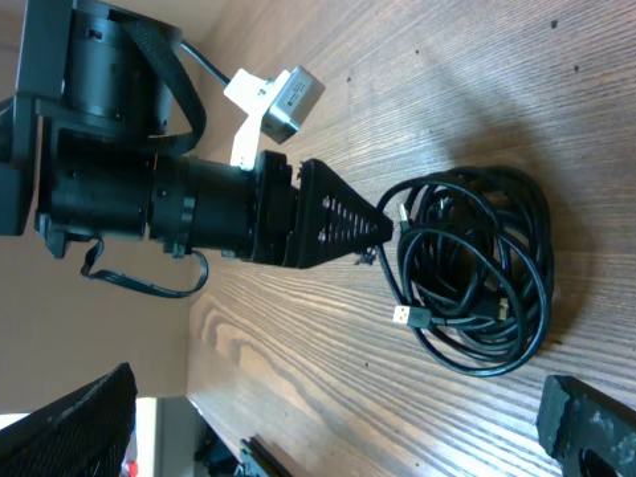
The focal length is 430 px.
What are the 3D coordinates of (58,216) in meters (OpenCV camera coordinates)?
(-0.136, -0.012, 0.234)

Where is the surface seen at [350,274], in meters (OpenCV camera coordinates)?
(0.032, 0.035, 0.417)

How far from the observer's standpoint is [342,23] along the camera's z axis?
0.45 metres

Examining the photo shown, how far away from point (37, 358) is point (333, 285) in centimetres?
68.6

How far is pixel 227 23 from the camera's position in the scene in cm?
81.9

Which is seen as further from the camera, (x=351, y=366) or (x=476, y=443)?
(x=351, y=366)

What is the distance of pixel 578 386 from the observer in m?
0.08

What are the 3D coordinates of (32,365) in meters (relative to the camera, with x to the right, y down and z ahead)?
(-0.530, 0.236, 0.828)

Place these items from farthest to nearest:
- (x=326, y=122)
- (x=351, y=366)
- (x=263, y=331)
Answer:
(x=263, y=331)
(x=326, y=122)
(x=351, y=366)

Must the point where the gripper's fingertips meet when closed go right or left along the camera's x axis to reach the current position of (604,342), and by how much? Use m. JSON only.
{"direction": "right", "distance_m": 0.142}

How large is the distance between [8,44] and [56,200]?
0.81 metres

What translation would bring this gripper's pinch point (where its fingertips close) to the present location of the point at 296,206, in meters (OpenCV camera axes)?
(-0.018, -0.054, 0.163)

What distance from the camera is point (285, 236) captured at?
0.26 m

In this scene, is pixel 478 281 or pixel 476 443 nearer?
pixel 478 281

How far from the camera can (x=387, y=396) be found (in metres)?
0.36

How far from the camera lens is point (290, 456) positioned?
514 millimetres

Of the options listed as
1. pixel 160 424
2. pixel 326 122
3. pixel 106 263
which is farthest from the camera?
pixel 160 424

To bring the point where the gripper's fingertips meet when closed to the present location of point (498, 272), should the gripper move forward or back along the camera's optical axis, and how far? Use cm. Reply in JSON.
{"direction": "forward", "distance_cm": 13.6}

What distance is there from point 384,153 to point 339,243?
14.2 cm

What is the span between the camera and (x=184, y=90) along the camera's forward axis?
23.9cm

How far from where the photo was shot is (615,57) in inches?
8.33

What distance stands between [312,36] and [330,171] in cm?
32.0

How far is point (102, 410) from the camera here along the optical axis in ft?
0.28

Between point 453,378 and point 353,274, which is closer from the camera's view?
point 453,378

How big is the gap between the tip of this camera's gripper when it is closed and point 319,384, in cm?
38.5

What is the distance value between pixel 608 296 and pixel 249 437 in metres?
0.54

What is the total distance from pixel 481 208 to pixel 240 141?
163mm
